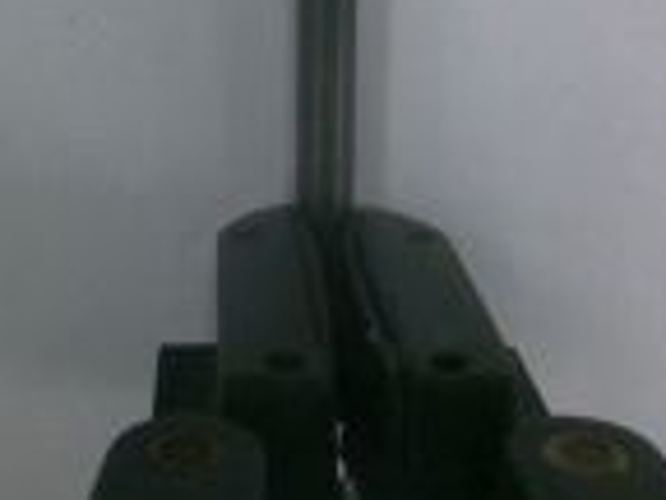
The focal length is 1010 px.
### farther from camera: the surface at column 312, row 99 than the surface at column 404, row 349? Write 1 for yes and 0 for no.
1

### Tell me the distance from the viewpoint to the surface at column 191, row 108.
About 10.5 cm.

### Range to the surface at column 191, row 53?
About 10.4 cm.

